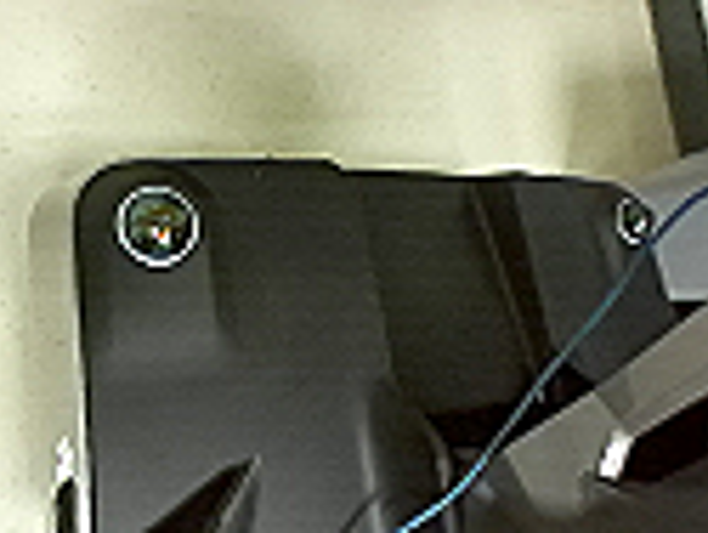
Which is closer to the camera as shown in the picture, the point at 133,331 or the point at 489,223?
the point at 133,331

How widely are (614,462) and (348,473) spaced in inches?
6.95

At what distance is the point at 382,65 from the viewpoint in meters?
0.857

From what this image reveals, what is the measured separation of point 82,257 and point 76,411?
0.325 feet

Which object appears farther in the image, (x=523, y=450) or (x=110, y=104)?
(x=110, y=104)

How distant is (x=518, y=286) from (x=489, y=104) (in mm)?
529

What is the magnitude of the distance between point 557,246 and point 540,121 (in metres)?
0.548

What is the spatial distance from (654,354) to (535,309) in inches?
9.60

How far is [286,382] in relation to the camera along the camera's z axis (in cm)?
37.8

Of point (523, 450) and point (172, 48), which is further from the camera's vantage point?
point (172, 48)

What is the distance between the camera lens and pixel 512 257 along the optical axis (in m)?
0.556

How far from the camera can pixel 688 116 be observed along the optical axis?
1344 mm

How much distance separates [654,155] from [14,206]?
126.6 cm

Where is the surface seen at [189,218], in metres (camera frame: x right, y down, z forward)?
(-0.118, -0.035, 0.365)

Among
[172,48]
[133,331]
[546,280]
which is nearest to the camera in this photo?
[133,331]

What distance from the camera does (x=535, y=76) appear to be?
1.031 metres

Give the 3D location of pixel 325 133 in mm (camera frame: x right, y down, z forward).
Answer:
(-44, -206, 791)

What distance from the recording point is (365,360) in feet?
1.332

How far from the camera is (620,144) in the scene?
114.6 cm

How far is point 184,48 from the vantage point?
0.695m

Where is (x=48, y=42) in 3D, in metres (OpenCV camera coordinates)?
(-0.375, -0.275, 0.615)

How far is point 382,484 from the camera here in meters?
0.380

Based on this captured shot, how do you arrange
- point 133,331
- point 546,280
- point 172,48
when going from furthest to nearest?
point 172,48 > point 546,280 > point 133,331
